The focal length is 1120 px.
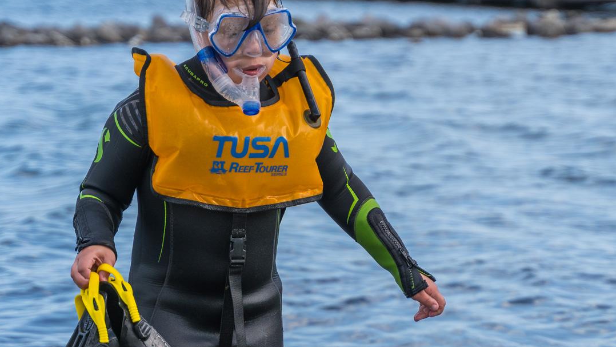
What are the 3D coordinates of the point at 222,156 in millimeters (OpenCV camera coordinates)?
(-250, -50, 3278)

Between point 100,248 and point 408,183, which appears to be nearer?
point 100,248

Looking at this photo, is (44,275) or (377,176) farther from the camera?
(377,176)

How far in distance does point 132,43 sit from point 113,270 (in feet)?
94.3

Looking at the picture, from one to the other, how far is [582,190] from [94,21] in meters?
34.0

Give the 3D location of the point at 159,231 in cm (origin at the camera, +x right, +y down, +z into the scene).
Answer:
(-45, 17, 339)

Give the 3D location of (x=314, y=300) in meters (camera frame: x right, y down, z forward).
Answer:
(0.05, 0.91, 7.97)

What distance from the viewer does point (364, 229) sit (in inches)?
141

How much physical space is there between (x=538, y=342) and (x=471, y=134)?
8.97m

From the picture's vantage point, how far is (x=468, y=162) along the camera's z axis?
13385 millimetres

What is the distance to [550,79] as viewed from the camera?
70.2 feet

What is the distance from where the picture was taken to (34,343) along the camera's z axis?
7.09 metres

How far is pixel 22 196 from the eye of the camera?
12073 mm

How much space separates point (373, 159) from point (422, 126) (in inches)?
111

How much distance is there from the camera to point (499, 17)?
119ft

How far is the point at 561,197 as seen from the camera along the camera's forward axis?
437 inches

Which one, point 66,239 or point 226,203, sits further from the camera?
point 66,239

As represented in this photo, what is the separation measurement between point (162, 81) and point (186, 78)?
0.07 meters

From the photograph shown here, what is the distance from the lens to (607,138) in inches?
576

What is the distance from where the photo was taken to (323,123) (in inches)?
136

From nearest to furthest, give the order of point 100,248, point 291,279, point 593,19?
point 100,248 < point 291,279 < point 593,19

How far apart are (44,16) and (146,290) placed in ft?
150

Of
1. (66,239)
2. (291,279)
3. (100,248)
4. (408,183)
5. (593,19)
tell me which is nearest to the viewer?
(100,248)
